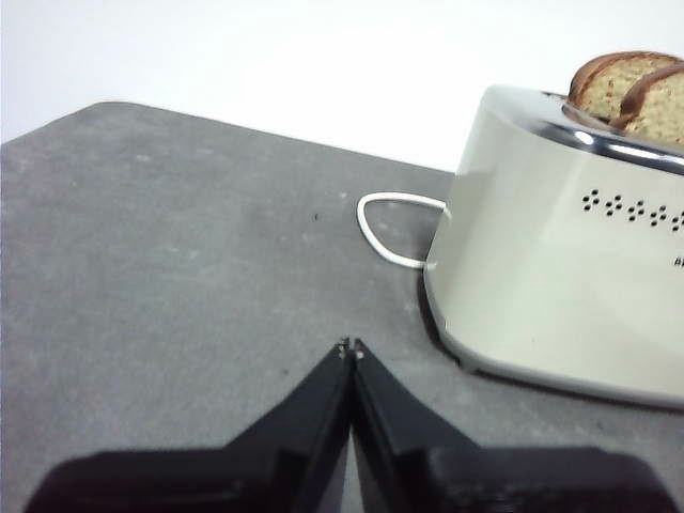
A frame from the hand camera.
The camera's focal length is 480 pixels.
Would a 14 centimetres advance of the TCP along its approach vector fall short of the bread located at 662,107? yes
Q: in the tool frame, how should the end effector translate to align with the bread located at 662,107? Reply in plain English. 22.2 centimetres to the right and 5.0 centimetres up in the gripper's own frame.
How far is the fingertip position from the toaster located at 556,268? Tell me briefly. approx 20.8 centimetres
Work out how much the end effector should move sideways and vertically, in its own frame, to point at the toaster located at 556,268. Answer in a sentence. The sideways and vertical offset from the gripper's axis to the toaster located at 556,268 is 12.6 centimetres to the right and 3.9 centimetres down.
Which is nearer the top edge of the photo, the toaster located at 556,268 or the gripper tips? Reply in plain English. The toaster located at 556,268 is nearer the top of the photo than the gripper tips.
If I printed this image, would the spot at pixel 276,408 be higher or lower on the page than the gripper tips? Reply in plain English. In the image, the spot at pixel 276,408 appears lower than the gripper tips.
